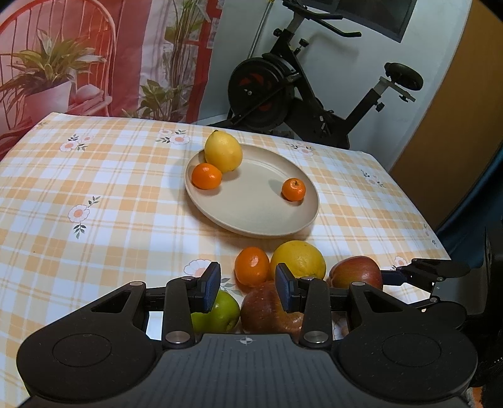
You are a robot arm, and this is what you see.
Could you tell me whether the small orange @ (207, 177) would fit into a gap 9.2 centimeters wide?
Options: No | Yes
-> Yes
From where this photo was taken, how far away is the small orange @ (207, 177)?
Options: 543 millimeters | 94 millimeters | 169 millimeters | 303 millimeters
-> 303 millimeters
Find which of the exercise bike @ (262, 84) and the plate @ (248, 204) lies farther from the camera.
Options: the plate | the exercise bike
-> the exercise bike
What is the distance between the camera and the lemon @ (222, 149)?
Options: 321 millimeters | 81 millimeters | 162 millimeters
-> 321 millimeters
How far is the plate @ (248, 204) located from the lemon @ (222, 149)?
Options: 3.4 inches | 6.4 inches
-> 3.4 inches
